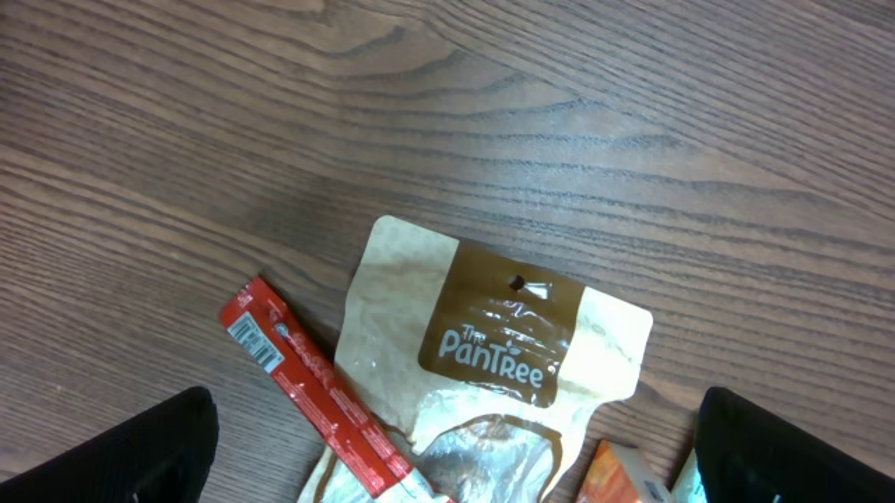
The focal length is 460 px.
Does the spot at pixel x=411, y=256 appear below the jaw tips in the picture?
no
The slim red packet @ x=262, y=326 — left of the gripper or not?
yes
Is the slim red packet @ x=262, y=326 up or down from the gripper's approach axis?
down
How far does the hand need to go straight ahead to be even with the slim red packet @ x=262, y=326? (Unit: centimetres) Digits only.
12.1
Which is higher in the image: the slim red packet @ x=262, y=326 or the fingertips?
the slim red packet @ x=262, y=326
